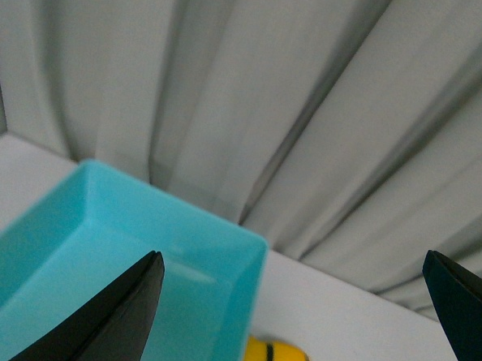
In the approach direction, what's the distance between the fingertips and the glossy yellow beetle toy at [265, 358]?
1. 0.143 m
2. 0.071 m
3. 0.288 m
1
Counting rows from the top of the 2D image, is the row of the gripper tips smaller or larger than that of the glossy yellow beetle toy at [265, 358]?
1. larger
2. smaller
2
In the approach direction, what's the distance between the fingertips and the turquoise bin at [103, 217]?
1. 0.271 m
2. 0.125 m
1
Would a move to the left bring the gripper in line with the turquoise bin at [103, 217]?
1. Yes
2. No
1
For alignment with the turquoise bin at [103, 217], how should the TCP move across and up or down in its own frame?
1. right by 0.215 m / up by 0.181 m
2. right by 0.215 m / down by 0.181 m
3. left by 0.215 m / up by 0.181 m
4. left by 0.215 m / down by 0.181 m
4
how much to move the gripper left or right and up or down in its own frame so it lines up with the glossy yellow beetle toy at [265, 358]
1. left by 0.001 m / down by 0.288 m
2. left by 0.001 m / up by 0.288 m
1
